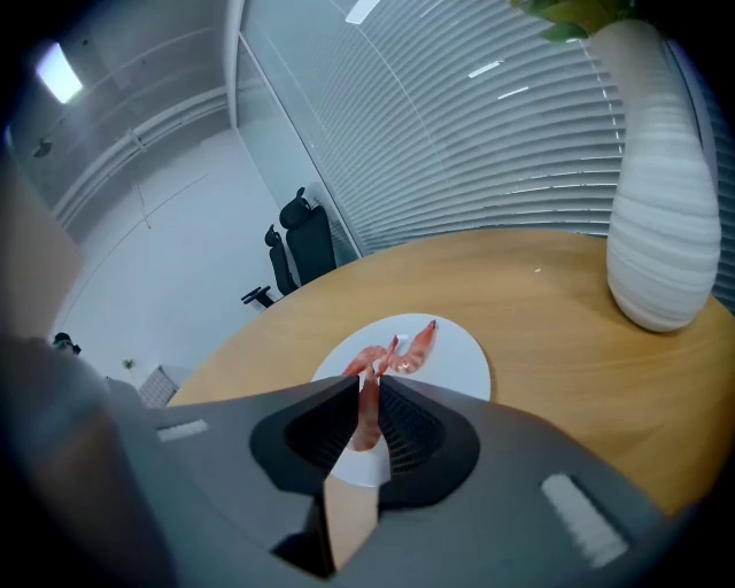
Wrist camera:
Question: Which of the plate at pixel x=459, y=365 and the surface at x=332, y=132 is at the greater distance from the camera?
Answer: surface at x=332, y=132

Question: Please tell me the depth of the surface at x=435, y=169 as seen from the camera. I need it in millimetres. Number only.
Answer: 356

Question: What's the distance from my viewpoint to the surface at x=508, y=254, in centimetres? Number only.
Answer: 21.8

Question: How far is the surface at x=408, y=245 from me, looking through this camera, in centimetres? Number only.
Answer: 48.3

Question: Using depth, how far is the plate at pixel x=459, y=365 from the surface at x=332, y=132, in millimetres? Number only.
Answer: 759

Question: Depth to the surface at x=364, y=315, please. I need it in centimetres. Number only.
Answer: 25.7

